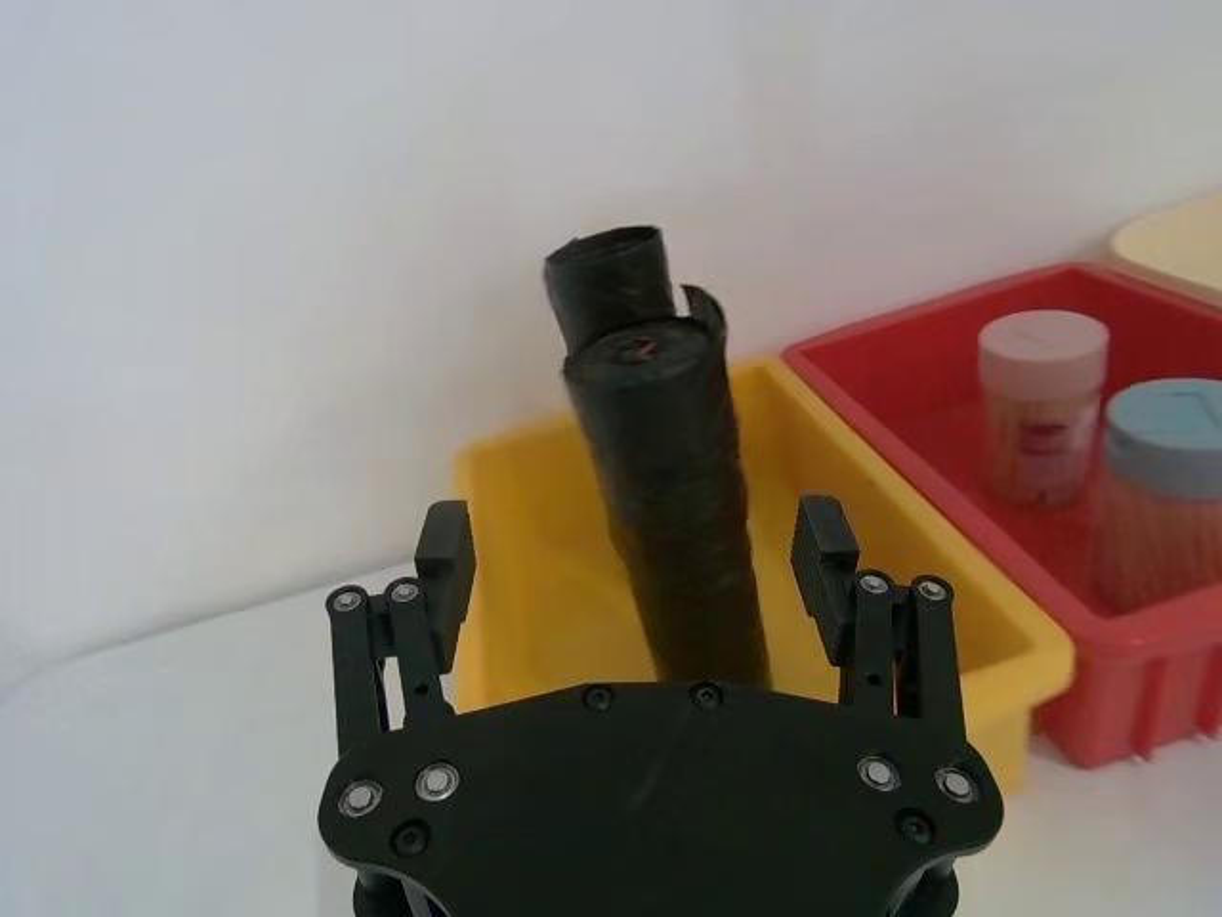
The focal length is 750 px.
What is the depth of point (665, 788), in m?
0.105
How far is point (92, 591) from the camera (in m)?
0.438
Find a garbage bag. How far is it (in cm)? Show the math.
Pixel: (671, 499)
Edges: (605, 501), (745, 483)
Size in the image = √((745 - 605)² + (501 - 483)²) = 141 px
Actual size ≈ 4.3 cm
Distance = focal length × actual size / size in the image = 750 × 4.3 / 141 = 22.9 cm
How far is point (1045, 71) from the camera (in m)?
0.394
